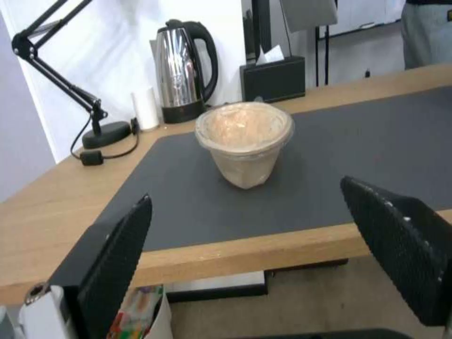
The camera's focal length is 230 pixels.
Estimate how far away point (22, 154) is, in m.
0.81
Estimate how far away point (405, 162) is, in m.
0.33
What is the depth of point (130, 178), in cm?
43.6
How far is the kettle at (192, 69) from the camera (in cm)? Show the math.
True size ≈ 20.0 cm
Endpoints: (156, 72), (217, 68)
Apparent size = √((217 - 156)² + (72 - 68)²) = 61 px
Depth = focal length · true size / apparent size = 230 · 20.0 / 61 = 75.4 cm
